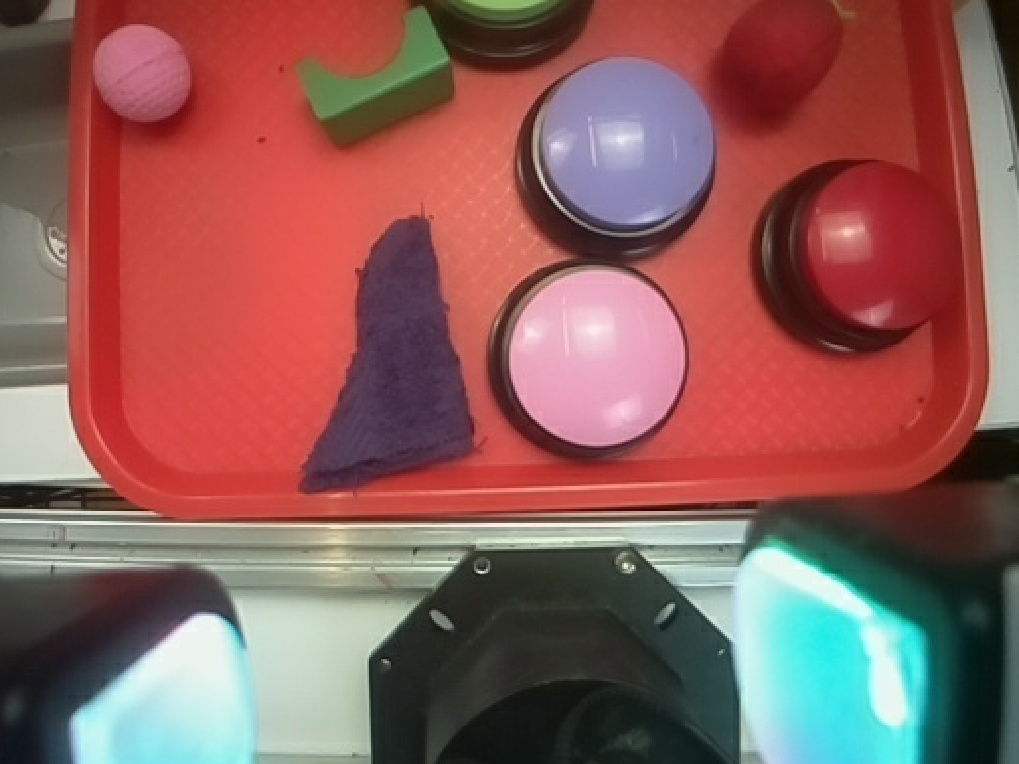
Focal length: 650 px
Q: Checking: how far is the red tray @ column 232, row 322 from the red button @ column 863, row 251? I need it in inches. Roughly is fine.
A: 11 inches
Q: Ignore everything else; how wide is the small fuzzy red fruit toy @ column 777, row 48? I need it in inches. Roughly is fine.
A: 2 inches
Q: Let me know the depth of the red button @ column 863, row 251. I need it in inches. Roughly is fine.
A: 10 inches
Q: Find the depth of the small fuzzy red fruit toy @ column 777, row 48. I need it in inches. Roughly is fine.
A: 10 inches
